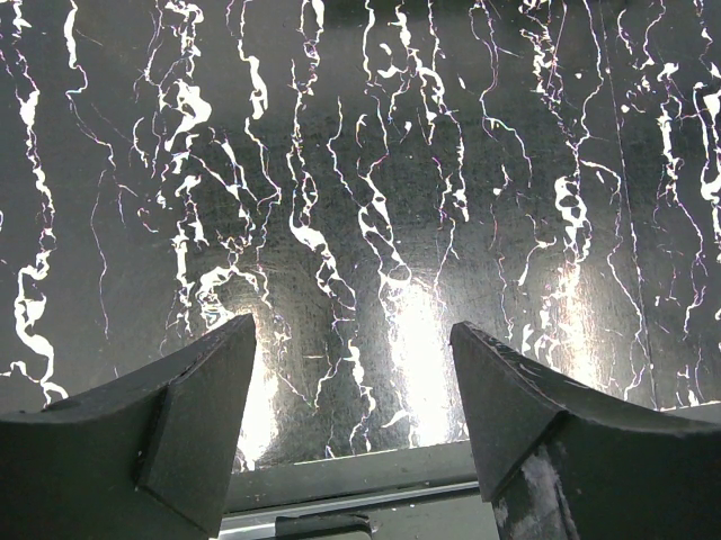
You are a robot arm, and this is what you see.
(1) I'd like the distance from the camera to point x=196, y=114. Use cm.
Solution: 34.8 cm.
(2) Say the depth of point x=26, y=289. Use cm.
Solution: 33.1 cm.
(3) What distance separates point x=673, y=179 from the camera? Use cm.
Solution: 37.1 cm.
